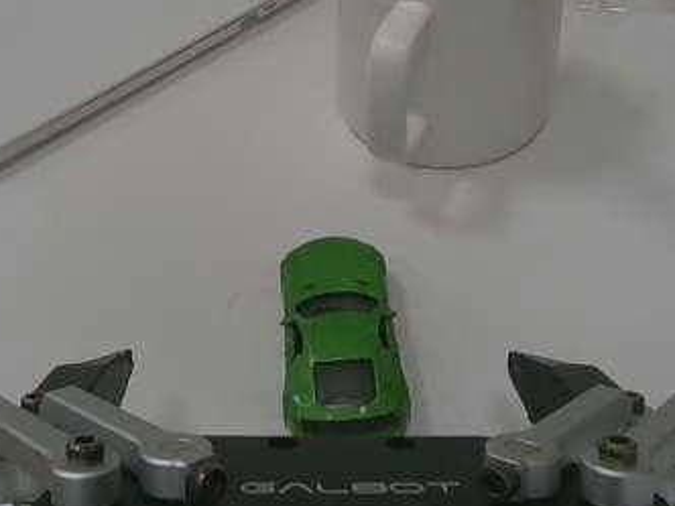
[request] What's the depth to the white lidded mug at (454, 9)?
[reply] 27.2 centimeters
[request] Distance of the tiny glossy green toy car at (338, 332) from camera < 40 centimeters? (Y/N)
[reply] Y
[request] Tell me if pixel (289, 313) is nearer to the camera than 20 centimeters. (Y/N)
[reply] N
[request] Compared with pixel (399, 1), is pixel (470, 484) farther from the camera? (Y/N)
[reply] N
